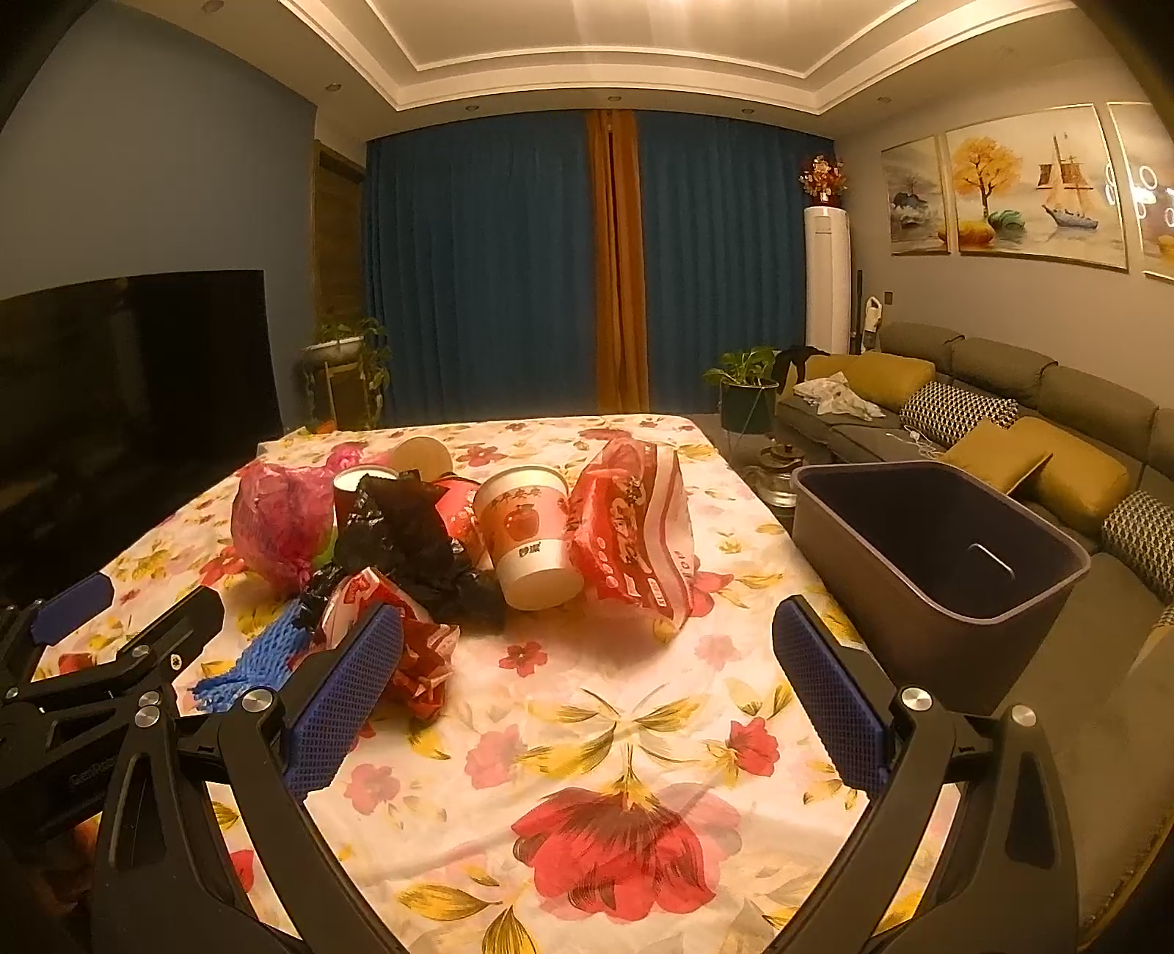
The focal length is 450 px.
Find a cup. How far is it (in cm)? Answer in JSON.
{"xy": [519, 508], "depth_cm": 29.1}
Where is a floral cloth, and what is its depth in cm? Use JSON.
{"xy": [609, 787], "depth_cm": 17.1}
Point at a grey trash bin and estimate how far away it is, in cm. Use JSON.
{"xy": [952, 581], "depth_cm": 34.9}
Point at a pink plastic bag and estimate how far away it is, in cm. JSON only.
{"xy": [283, 508], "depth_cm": 28.4}
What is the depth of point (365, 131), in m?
2.228
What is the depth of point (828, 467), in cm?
36.5
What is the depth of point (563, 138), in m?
2.549
